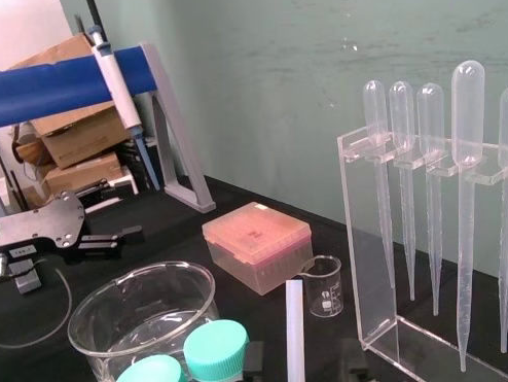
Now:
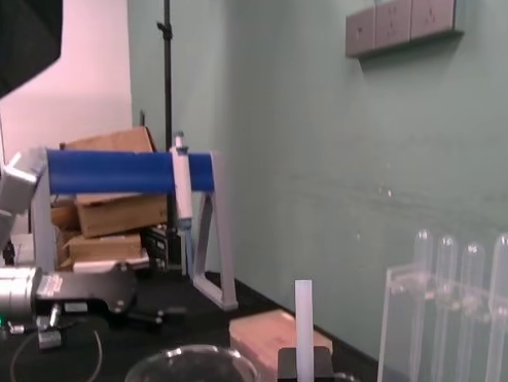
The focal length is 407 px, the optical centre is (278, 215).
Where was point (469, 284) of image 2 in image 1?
[429, 135]
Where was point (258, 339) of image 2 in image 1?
[232, 238]
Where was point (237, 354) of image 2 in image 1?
[187, 266]
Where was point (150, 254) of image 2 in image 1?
[132, 170]
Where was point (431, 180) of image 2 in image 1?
[397, 22]
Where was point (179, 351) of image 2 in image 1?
[131, 275]
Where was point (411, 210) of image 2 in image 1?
[381, 62]
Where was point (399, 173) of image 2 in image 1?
[362, 22]
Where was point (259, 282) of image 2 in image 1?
[244, 174]
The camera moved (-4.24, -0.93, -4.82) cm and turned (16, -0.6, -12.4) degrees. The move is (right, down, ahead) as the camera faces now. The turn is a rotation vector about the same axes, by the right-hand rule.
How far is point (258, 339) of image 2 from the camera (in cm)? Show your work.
In image 1: (232, 238)
Lens distortion: small
With the camera's turn undone = (232, 238) rotated by (-16, 0.6, 12.4) degrees = (217, 345)
Disparity in x = 217 − 258 = -41 px
Pixels from centre = 217 − 278 = -61 px
Depth = (focal length × move right − pixels from centre × move ahead) / disparity = (407 × (-4.24) − (-61) × (-4.82)) / (-41) = (-1725.68 − 294.02) / (-41) = -2019.7 / (-41) = 49.3 cm
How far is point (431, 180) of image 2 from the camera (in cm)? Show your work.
In image 1: (397, 22)
Lens distortion: small
With the camera's turn undone = (397, 22) rotated by (-16, 0.6, 12.4) degrees = (417, 174)
Disparity in x = 417 − 431 = -14 px
Pixels from centre = 417 − 278 = 139 px
Depth = (focal length × move right − pixels from centre × move ahead) / disparity = (407 × (-4.24) − 139 × (-4.82)) / (-14) = (-1725.68 − (-669.98)) / (-14) = -1055.7 / (-14) = 75.4 cm
